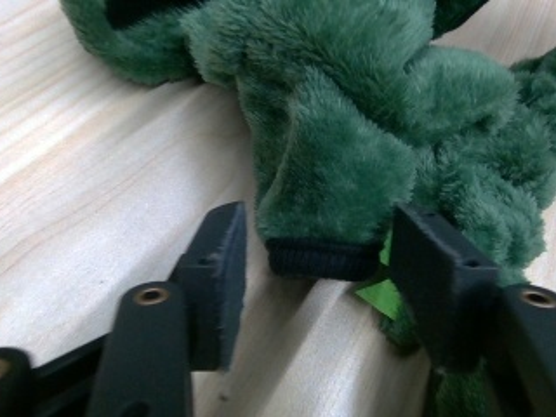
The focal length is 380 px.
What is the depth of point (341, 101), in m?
0.10
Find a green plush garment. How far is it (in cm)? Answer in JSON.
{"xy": [393, 119], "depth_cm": 10.3}
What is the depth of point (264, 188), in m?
0.11
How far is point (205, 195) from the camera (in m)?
0.14
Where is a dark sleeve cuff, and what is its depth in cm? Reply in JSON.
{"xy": [310, 258], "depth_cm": 9.5}
